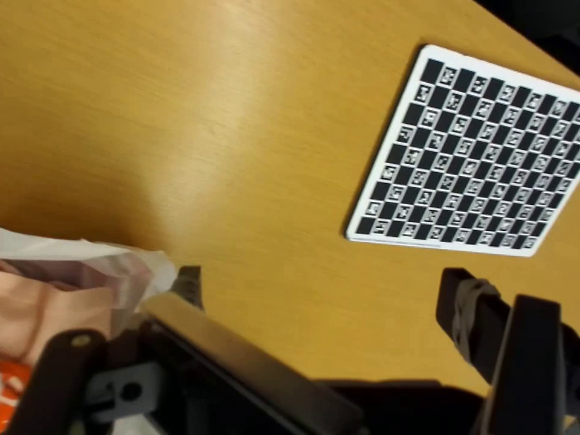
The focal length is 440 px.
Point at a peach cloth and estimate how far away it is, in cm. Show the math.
Pixel: (19, 310)
Edge pixels: (5, 358), (25, 277)
Size in the image = sqrt((25 - 5)^2 + (358 - 277)^2) = 83 px
True size ≈ 6.1 cm
Depth = focal length * true size / size in the image = 440 * 6.1 / 83 = 32.3 cm
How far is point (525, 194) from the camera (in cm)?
51.2
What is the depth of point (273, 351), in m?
0.524
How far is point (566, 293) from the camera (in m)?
0.638
